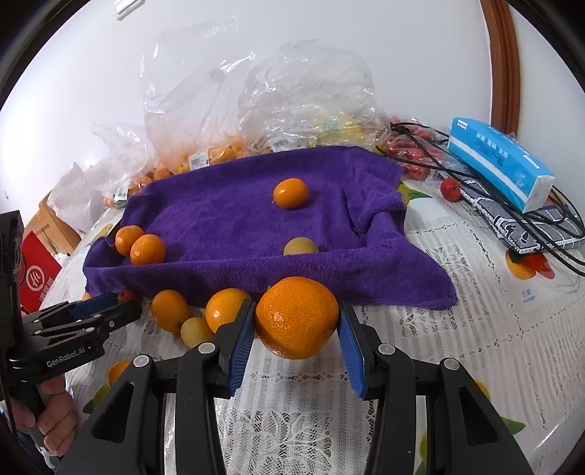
1. If the arm picks up objects in order from the left of the image to the right, which does it grab first, the small red fruit at pixel (449, 185) or the big orange at pixel (297, 314)?
the big orange
2. If I nudge the small red fruit at pixel (449, 185) away from the big orange at pixel (297, 314), which way does it travel in the photo, left or right?
right
